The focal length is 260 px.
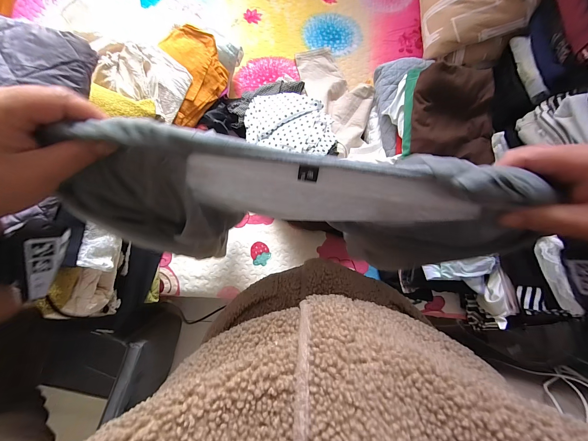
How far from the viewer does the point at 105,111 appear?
61.7cm

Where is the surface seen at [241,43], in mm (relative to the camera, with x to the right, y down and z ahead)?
(-207, -702, 1017)

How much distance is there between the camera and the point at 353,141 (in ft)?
2.729

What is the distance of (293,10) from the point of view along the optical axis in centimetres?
106.5

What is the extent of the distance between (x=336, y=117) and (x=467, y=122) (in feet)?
1.273

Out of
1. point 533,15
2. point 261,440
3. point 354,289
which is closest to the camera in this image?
point 261,440

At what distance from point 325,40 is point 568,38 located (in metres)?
0.750

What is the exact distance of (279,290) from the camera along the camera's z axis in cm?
31.3

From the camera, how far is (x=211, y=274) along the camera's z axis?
0.861 metres

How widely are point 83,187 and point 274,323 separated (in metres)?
0.204

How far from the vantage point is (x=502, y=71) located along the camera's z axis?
0.842 metres

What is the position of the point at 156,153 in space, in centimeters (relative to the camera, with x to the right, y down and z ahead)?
(-10.4, -5.0, 19.3)

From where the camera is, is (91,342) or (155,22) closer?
(155,22)

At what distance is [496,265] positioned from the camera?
74.8cm

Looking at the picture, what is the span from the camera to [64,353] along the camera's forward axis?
3.805ft

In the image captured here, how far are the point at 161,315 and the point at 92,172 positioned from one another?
3.417ft

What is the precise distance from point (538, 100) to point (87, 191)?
1.062 m

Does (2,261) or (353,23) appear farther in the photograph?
(353,23)

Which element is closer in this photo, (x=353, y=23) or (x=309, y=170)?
(x=309, y=170)

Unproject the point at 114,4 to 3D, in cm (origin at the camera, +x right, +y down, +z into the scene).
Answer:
(-66.5, -79.9, 95.0)

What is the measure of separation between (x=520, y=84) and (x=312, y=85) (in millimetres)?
658

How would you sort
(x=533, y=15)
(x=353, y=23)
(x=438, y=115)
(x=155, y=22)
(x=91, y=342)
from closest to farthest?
(x=438, y=115) < (x=533, y=15) < (x=155, y=22) < (x=353, y=23) < (x=91, y=342)

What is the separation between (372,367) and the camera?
0.147 meters
